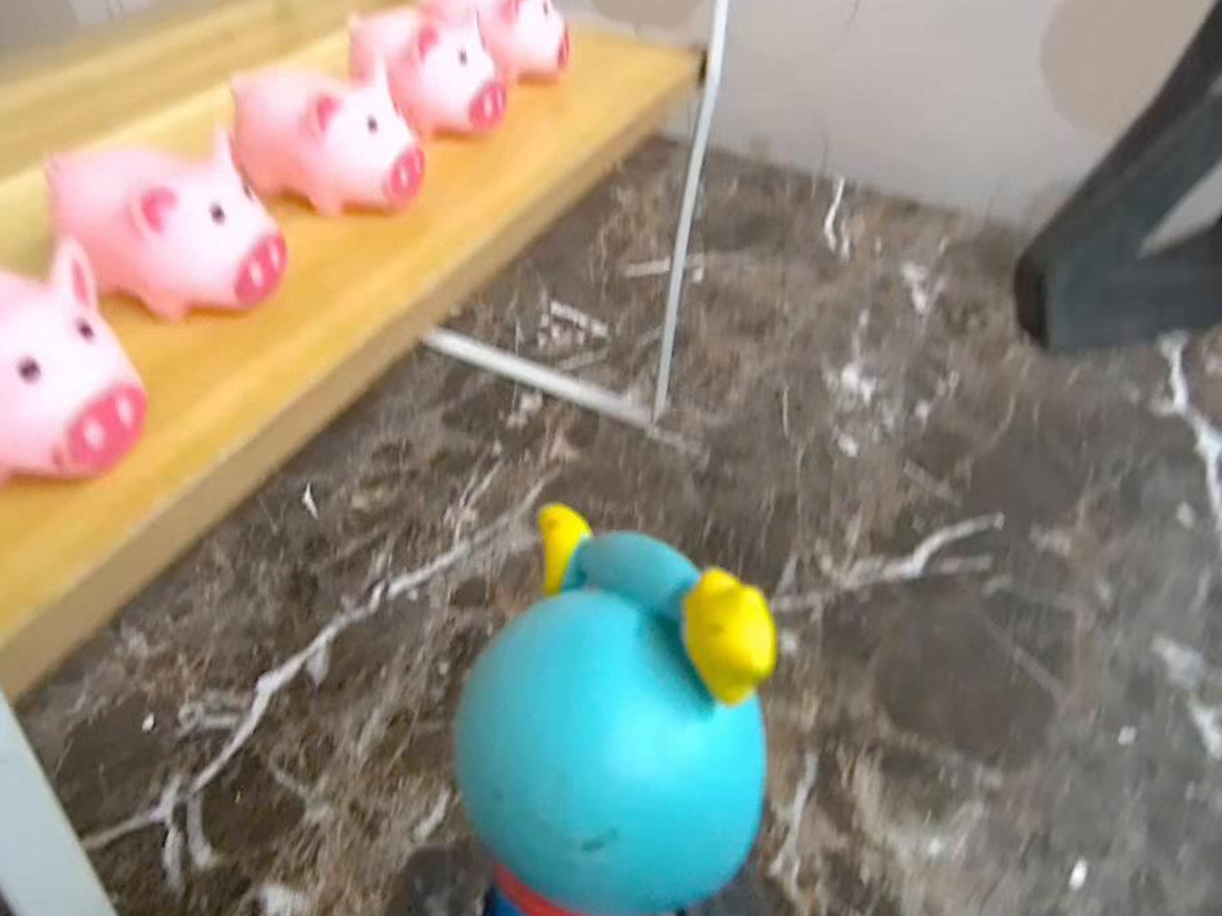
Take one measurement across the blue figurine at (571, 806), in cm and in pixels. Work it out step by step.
Physical size ≈ 2.6 cm
Endpoints: (463, 797), (758, 823)
Size in pixels = √((758 - 463)² + (823 - 797)²) = 296 px
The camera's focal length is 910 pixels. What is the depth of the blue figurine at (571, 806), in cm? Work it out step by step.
Depth = focal length × physical size / size in pixels = 910 × 2.6 / 296 = 8.0 cm
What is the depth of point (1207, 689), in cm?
32.1
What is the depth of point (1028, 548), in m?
0.369
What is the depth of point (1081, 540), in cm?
37.3
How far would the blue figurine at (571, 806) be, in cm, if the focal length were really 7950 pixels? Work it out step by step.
Depth = focal length × physical size / size in pixels = 7950 × 2.6 / 296 = 69.8 cm
